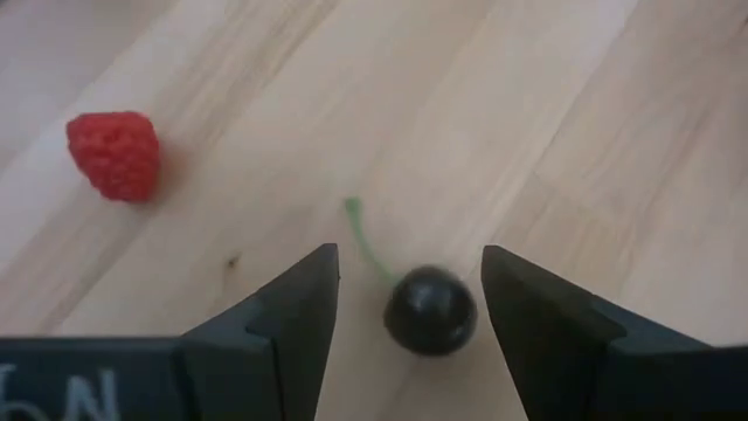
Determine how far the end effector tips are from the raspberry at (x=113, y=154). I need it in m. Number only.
0.09

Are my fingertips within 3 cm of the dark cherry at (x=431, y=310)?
yes

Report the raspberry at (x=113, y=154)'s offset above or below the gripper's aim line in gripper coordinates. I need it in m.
up 0.03

